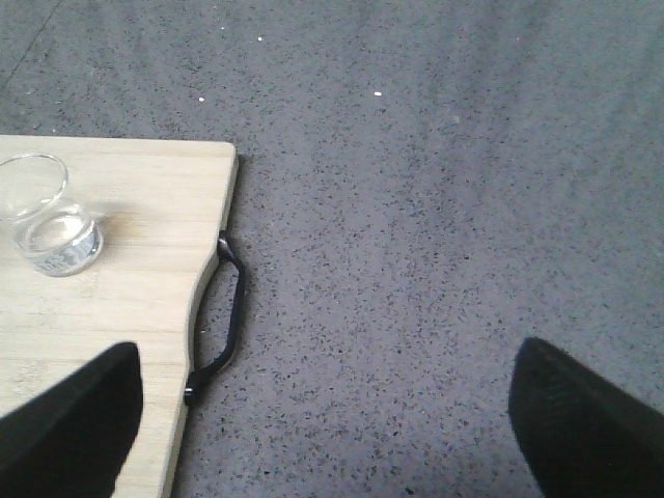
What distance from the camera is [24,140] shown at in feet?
1.236

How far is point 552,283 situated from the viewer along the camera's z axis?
12.99 inches

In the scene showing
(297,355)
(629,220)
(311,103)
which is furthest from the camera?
(311,103)

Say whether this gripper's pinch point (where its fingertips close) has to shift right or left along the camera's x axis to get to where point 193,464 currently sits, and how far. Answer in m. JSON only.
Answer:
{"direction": "left", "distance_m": 0.074}

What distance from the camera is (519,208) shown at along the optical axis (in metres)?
0.368

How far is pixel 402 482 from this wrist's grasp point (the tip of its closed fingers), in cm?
17.1

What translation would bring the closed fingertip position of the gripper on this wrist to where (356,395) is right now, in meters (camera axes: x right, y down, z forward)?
(0.011, 0.056, 0.167)

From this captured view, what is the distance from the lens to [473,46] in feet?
1.605

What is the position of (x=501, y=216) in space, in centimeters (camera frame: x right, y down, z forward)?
(11.8, -1.6, 36.3)

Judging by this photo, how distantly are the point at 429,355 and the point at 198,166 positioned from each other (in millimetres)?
205

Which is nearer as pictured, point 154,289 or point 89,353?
point 89,353

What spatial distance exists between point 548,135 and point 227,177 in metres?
0.258

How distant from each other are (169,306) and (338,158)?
0.570 feet

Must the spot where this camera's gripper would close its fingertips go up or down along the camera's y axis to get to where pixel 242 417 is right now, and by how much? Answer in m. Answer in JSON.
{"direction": "down", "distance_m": 0.065}

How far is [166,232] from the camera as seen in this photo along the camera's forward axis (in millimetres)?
328

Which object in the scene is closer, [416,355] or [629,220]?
[416,355]

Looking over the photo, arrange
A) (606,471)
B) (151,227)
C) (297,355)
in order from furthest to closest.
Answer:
(151,227) > (297,355) > (606,471)

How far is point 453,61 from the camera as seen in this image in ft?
1.554

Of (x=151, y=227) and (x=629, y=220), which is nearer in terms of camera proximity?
(x=151, y=227)

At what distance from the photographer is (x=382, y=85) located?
1.481 ft

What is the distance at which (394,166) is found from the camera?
39.1 centimetres

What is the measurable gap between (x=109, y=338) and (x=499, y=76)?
15.10 inches

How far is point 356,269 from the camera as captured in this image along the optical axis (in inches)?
13.15

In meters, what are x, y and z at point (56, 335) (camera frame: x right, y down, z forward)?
(-0.156, 0.054, 0.285)

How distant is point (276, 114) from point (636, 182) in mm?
285

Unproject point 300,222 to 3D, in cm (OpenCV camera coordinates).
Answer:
(-2.5, -1.1, 35.7)

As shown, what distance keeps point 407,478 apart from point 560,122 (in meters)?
0.312
